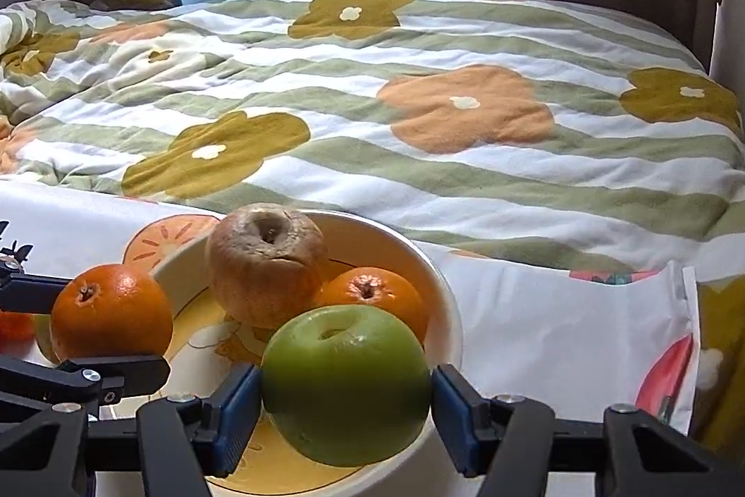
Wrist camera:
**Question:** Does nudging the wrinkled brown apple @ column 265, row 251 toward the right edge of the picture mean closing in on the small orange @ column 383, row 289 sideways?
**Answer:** Yes

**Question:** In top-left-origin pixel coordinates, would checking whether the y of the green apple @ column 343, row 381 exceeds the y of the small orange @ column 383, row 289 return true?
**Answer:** Yes

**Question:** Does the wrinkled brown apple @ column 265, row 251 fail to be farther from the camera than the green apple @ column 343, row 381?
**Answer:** No

